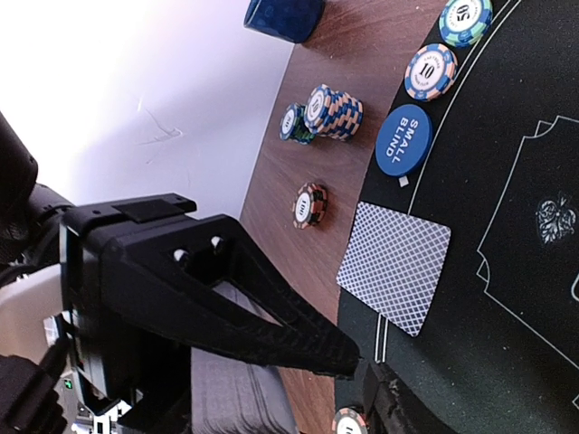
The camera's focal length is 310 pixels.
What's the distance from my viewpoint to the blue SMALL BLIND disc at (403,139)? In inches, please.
It's roughly 7.2 in from the lens.

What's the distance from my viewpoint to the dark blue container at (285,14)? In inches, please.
The camera is 13.3 in from the dark blue container at (285,14).

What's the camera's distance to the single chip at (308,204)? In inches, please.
It's roughly 10.6 in from the lens.

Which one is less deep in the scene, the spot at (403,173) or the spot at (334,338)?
The spot at (334,338), by the look of it.

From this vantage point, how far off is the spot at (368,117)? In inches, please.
Depth: 9.0 in.

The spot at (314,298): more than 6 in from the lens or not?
Yes

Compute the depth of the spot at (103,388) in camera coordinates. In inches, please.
About 3.5 in.

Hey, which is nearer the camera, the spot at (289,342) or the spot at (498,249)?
It looks like the spot at (289,342) is nearer.

